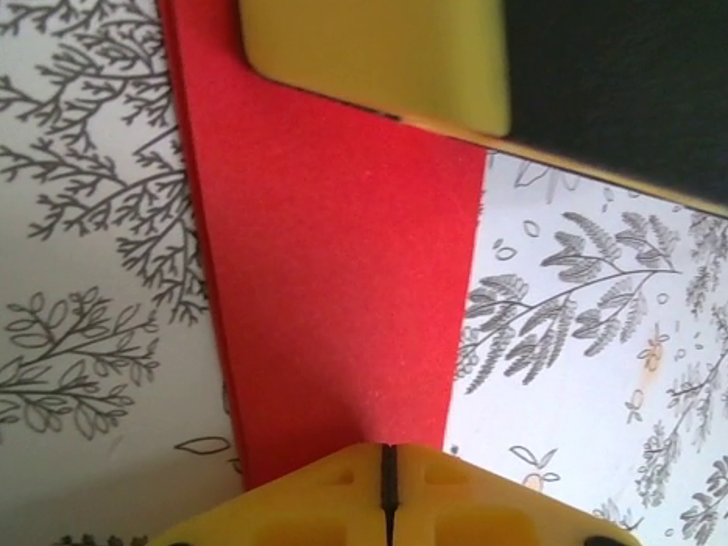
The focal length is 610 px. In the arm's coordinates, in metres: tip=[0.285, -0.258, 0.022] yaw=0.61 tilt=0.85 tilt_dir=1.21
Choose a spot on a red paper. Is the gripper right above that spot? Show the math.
Red paper: pixel (342, 265)
Where the gripper would land: (355, 459)
Gap right in the picture ~ -0.003 m
Gap up in the picture ~ 0.033 m
Picture right, in the arm's axes = (cos(yaw), sin(yaw)) = (cos(0.61), sin(0.61)) = (0.820, 0.573)
Picture up, in the arm's axes = (-sin(yaw), cos(yaw)) = (-0.573, 0.820)
Move = gap right * picture right + gap up * picture up = -0.003 * (0.820, 0.573) + 0.033 * (-0.573, 0.820) = (-0.021, 0.025) m
New position = tip + move = (0.285, -0.258) + (-0.021, 0.025) = (0.264, -0.233) m
Length of the move = sqrt((-0.021)**2 + 0.025**2) = 0.033 m
Lined up (within 0.02 m)? 0.033 >= 0.02, so no
